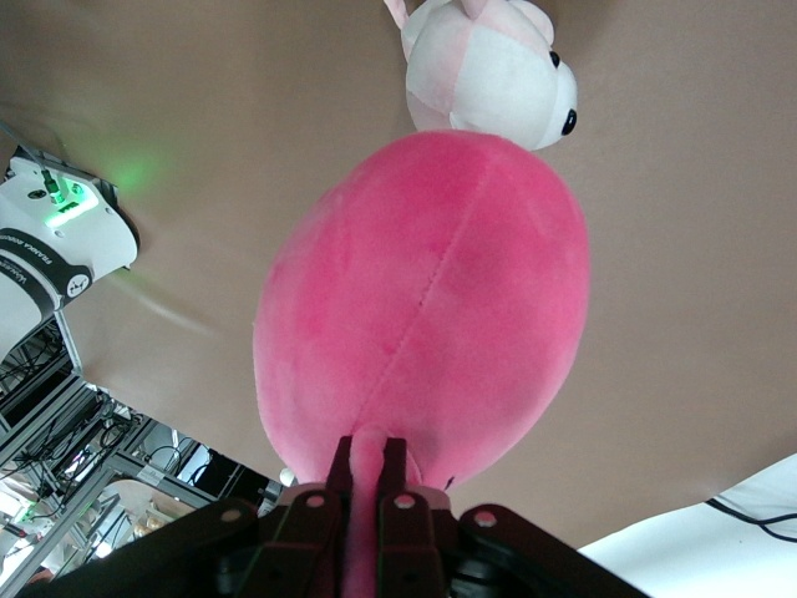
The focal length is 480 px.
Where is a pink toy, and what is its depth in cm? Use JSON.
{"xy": [421, 314], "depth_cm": 15.3}
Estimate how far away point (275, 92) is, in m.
0.49
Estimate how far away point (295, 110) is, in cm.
49.6
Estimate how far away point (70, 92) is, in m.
0.59
